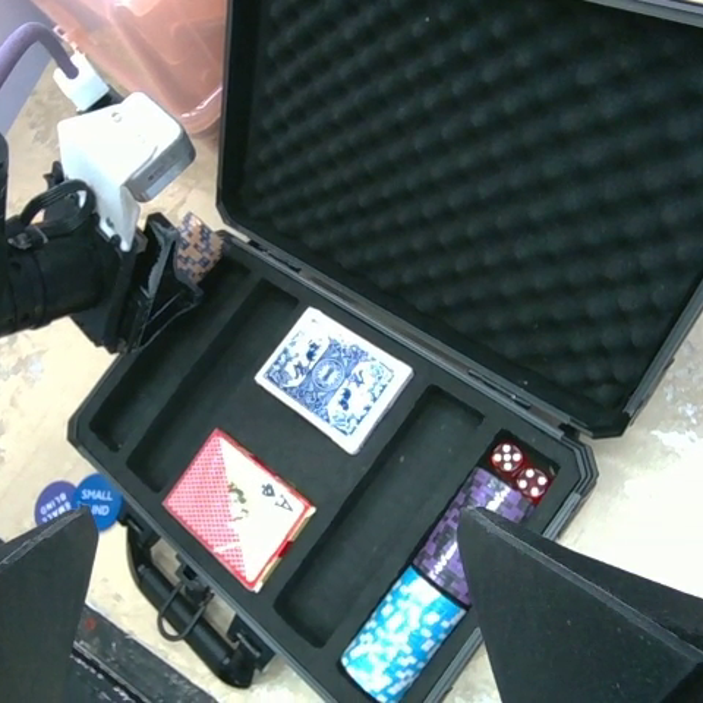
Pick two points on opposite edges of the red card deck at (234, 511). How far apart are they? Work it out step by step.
Real size: about 6.5 cm
Edge pixels: (206, 546), (268, 470)
Apparent size = sqrt((268 - 206)^2 + (546 - 470)^2) = 98 px
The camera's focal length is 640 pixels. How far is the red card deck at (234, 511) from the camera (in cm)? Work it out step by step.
Distance = focal length * real size / apparent size = 640 * 6.5 / 98 = 42.4 cm
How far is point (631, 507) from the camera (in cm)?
38.5
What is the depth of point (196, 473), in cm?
43.8
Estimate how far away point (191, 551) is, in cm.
42.8
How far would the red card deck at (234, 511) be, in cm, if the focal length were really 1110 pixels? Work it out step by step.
Distance = focal length * real size / apparent size = 1110 * 6.5 / 98 = 73.6 cm
